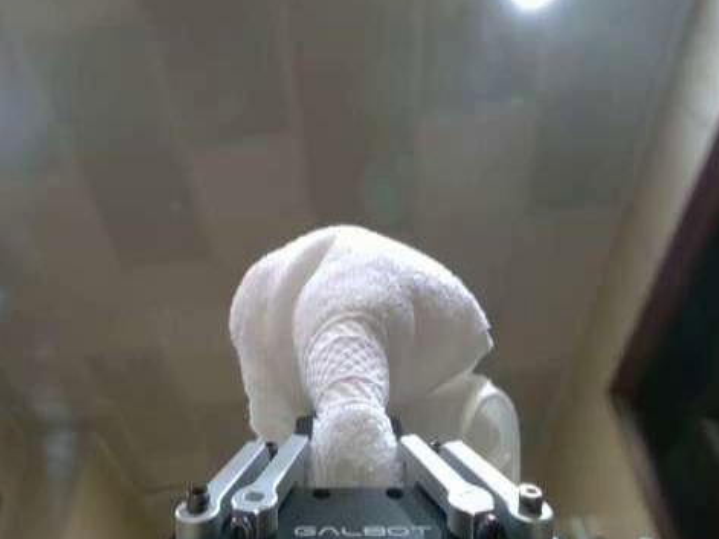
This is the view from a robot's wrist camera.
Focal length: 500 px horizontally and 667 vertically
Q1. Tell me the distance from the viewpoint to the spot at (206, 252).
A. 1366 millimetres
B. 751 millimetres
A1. A.

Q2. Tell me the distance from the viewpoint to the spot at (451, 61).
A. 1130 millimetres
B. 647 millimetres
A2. A.

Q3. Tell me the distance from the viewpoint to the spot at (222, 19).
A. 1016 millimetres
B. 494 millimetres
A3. A.

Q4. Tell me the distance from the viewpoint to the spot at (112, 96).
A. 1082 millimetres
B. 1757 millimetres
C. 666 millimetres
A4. A.

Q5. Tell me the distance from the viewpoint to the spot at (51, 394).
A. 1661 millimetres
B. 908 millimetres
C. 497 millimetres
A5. A.

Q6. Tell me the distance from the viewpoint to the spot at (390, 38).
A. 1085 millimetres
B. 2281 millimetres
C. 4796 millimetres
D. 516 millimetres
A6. A.

